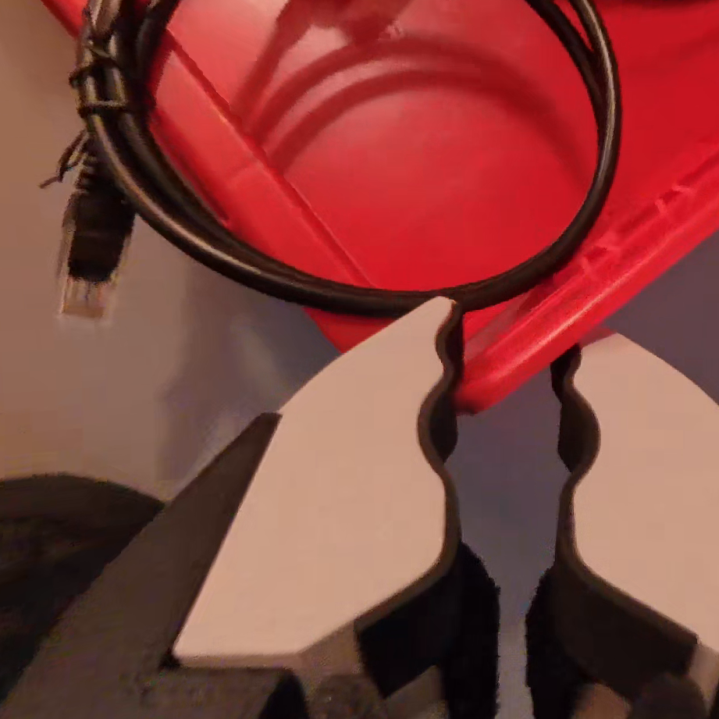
[request] Compare the spot at column 400, row 403 with the spot at column 126, row 180: which one is closer to the camera? Answer in JSON.
[reply] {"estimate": "spot at column 400, row 403"}
[request] The spot at column 546, row 165 is how far from the camera, in inches? Answer in JSON.
[reply] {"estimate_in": 8.1}
[request] checking depth order, the spot at column 254, row 284 or the spot at column 203, row 4 nearer the camera? Answer in JSON.
[reply] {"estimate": "spot at column 254, row 284"}
[request] Which is the more faraway one, the spot at column 486, row 266 or the spot at column 537, row 295? Answer in JSON.
[reply] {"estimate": "spot at column 486, row 266"}
[request] From the spot at column 400, row 403, how far is the spot at column 546, row 165, in inches? Answer in JSON.
[reply] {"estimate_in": 5.6}
[request] Using depth, how far is the spot at column 126, row 180 from the spot at column 203, row 4, in inches? Answer in JSON.
[reply] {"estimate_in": 4.3}
[request] Let me check the distance from the spot at column 254, row 284 to the spot at column 537, row 295. (in inches) Answer in JSON.
[reply] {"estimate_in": 2.5}
